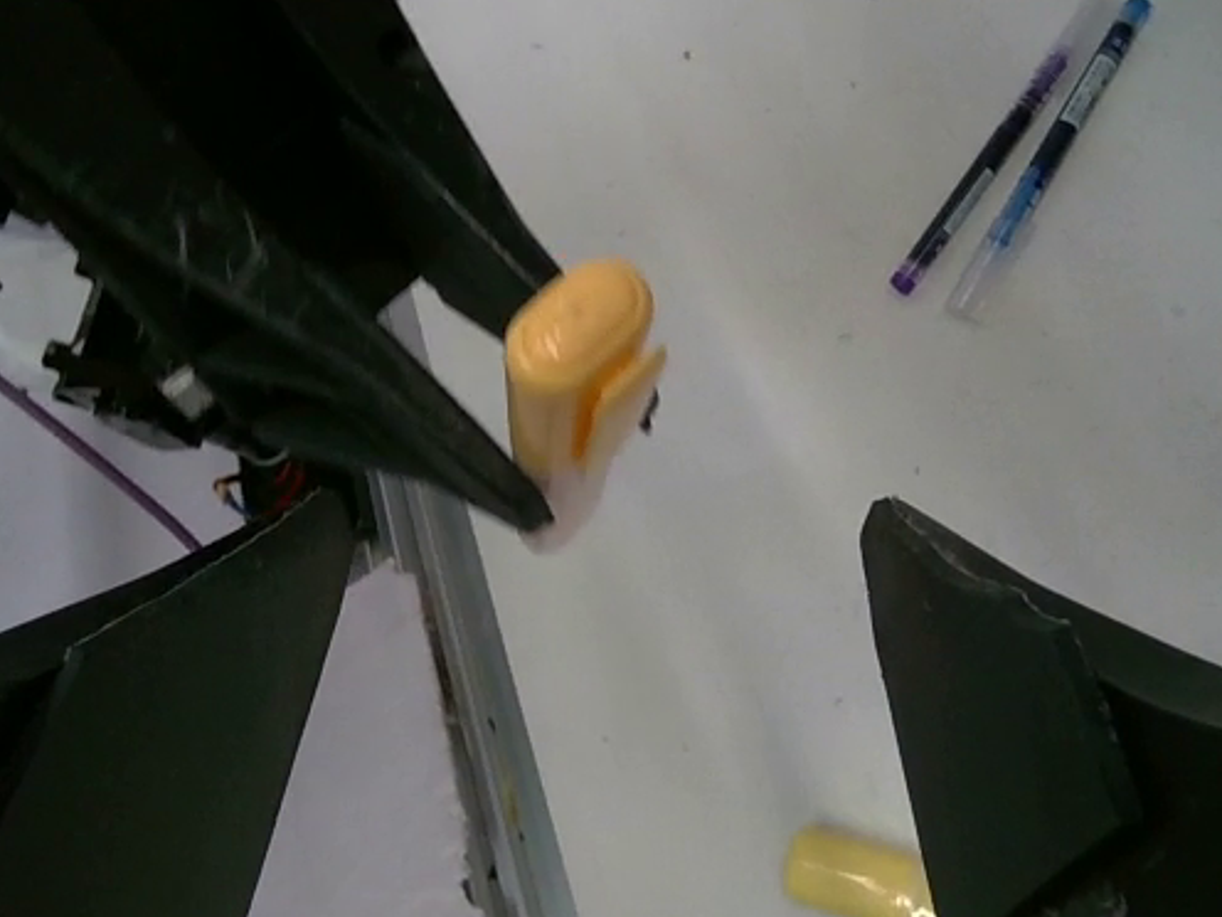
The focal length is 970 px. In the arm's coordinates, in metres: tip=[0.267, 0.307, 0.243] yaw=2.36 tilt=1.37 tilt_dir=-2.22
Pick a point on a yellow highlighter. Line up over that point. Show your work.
Yellow highlighter: pixel (582, 370)
Where the gripper would land: (989, 709)
Error right in the picture ≈ 0.008 m, ignoring height (the point only appears left of the landing spot because of the viewpoint)
Error up in the picture ≈ 0.015 m
Picture right, in the arm's axes = (cos(yaw), sin(yaw)) = (cos(2.36), sin(2.36)) = (-0.710, 0.704)
Picture up, in the arm's axes = (-sin(yaw), cos(yaw)) = (-0.704, -0.710)
Move = error right * picture right + error up * picture up = 0.008 * (-0.710, 0.704) + 0.015 * (-0.704, -0.710) = (-0.016, -0.005) m
New position = tip + move = (0.267, 0.307) + (-0.016, -0.005) = (0.251, 0.302) m
Distance to move = sqrt((-0.016)^2 + (-0.005)^2) = 0.017 m
Already lined up (within 0.02 m)? 0.017 < 0.02, so yes
